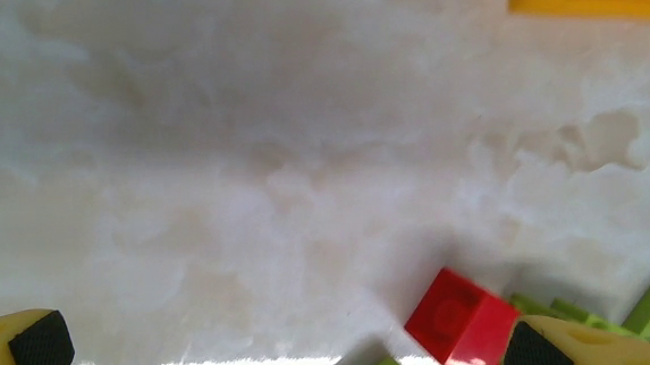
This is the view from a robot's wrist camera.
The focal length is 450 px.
Suppose someone nudged the red cube-shaped brick at pixel (461, 325) farther from the gripper. In the camera's view, would it shift right or left? -> right
If a wipe transition reveals the image starting from the left edge, is the gripper revealed after or before the red cube-shaped brick at pixel (461, 325)? -> before
